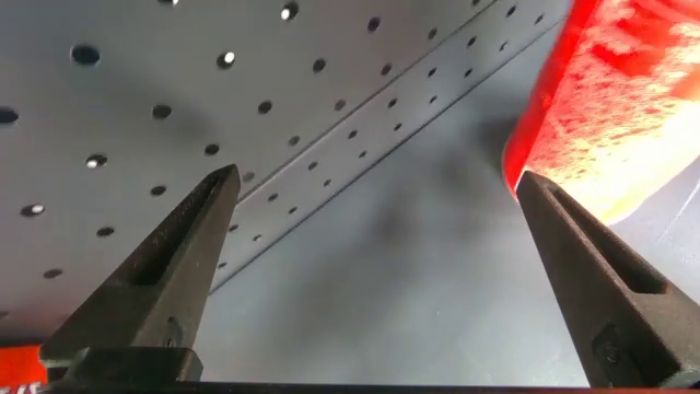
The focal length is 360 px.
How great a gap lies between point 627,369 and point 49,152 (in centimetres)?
15.2

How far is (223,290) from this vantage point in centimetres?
20.8

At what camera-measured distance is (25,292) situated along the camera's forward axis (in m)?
0.130

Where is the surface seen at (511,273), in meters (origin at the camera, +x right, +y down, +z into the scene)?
(0.078, 0.035, 0.173)

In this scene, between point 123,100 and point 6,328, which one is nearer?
point 123,100

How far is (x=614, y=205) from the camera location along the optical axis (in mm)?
152

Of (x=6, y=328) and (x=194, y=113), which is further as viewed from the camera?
(x=6, y=328)

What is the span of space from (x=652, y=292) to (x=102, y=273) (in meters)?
0.183

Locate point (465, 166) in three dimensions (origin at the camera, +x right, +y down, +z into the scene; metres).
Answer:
(0.063, -0.019, 0.196)

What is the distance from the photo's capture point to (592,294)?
0.284 ft

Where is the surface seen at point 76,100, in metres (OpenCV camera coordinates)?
(-0.071, -0.026, 0.091)

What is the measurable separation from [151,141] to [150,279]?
5.2 centimetres

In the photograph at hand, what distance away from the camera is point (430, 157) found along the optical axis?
20.3 centimetres

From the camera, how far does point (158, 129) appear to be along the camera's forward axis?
4.42 inches

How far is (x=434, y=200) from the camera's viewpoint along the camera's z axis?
7.64 inches

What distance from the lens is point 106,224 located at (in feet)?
0.426

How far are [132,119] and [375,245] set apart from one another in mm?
128

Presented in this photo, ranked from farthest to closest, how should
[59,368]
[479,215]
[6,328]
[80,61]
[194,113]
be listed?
[479,215] > [6,328] > [194,113] > [80,61] > [59,368]

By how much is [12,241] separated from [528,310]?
0.660 ft

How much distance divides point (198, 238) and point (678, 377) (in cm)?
10.6

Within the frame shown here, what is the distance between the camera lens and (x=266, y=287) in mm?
202

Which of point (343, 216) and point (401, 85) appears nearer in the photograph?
point (401, 85)

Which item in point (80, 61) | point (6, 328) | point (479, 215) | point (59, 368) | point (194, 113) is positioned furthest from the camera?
point (479, 215)
